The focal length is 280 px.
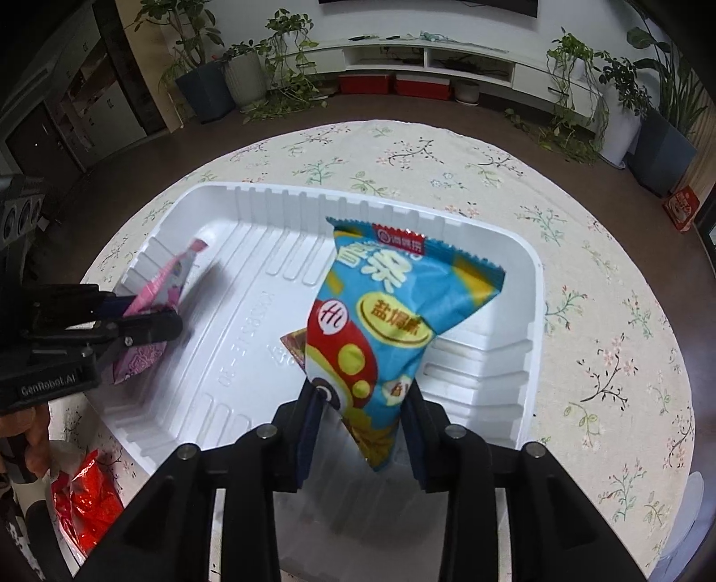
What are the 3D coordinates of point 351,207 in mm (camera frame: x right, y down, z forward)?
(-4, -59, 149)

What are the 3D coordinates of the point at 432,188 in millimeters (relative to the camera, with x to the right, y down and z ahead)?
(54, -91, 184)

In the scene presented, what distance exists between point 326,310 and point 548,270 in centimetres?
14.3

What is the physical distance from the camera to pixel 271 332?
0.145 metres

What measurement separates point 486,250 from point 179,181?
0.330m

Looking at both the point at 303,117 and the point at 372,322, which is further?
the point at 303,117

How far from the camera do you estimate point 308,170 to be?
211 mm

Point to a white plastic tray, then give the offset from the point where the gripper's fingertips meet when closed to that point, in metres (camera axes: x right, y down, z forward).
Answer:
(268,188), offset (-0.061, -0.117, 0.032)

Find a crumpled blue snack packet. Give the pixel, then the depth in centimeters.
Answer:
(384, 305), 8.7 centimeters

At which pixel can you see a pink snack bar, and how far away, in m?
(156, 286), 0.127 m

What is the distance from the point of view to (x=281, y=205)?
0.546ft

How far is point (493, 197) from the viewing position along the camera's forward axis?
17.5cm

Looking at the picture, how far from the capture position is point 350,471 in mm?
108

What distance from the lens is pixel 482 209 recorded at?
170 mm

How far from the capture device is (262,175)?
0.721ft

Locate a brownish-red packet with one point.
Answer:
(293, 344)

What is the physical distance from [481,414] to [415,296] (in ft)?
0.215

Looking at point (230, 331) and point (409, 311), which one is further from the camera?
point (230, 331)

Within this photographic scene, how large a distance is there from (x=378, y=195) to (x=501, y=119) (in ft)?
5.412

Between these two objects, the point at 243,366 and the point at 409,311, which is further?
the point at 243,366

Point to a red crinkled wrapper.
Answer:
(85, 497)

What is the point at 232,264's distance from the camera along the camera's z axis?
6.74 inches

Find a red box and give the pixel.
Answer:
[682, 207]
